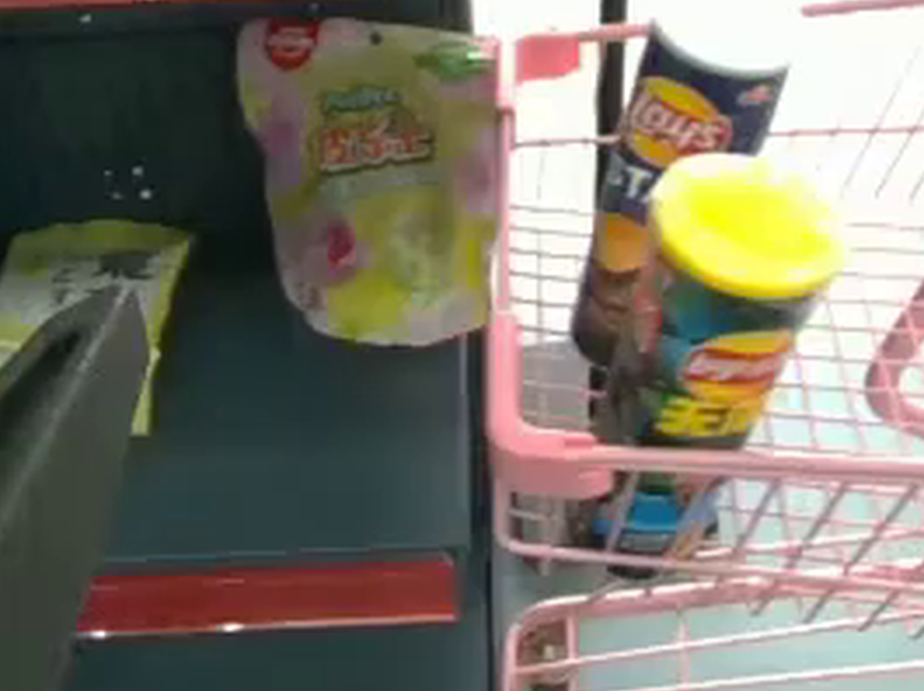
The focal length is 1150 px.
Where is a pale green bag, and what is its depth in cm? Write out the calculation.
Position in the image: (374, 179)
Endpoints: (366, 22), (366, 343)
Span in pixels = 343 - 22 = 321 px
Real span ≈ 20.2 cm
Distance from the camera = focal length · real span / span in pixels = 1150 · 20.2 / 321 = 72.4 cm
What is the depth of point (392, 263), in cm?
73.0
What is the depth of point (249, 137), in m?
0.79
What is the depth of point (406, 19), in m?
0.73
